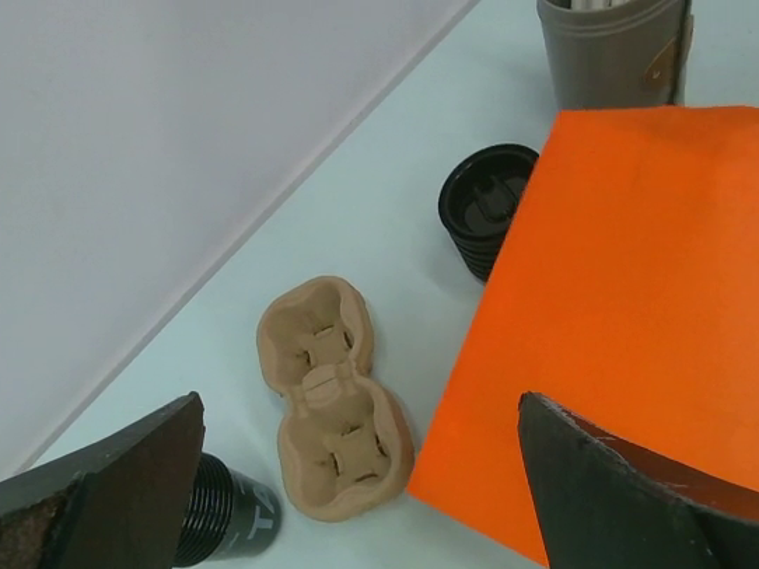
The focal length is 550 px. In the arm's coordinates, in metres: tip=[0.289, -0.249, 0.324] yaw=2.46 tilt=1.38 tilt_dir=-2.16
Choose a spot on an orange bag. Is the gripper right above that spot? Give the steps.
Orange bag: at (644, 302)
Going straight down, the gripper lands at: (543, 542)
Offset right in the image ≈ 0.090 m
Offset up in the image ≈ 0.088 m
Image right, in the arm's axes = (cos(yaw), sin(yaw)) = (cos(2.46), sin(2.46)) = (-0.777, 0.630)
Image up, in the arm's axes = (-sin(yaw), cos(yaw)) = (-0.630, -0.777)
Move = offset right × image right + offset up × image up = 0.090 × (-0.777, 0.630) + 0.088 × (-0.630, -0.777) = (-0.125, -0.012) m
Goal = tip + move = (0.289, -0.249) + (-0.125, -0.012) = (0.164, -0.261) m
Length of the move = √((-0.125)² + (-0.012)²) = 0.126 m
Lined up (within 0.02 m)? 0.126 ≥ 0.02, so no
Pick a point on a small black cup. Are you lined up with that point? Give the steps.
Small black cup: at (234, 515)
Going straight down, the gripper lands at: (543, 542)
Offset right in the image ≈ -0.214 m
Offset up in the image ≈ 0.022 m
Image right, in the arm's axes = (cos(yaw), sin(yaw)) = (cos(2.46), sin(2.46)) = (-0.777, 0.630)
Image up, in the arm's axes = (-sin(yaw), cos(yaw)) = (-0.630, -0.777)
Move = offset right × image right + offset up × image up = -0.214 × (-0.777, 0.630) + 0.022 × (-0.630, -0.777) = (0.152, -0.152) m
Goal = tip + move = (0.289, -0.249) + (0.152, -0.152) = (0.441, -0.401) m
Length of the move = √(0.152² + (-0.152)²) = 0.215 m
Lined up (within 0.02 m)? 0.215 ≥ 0.02, so no
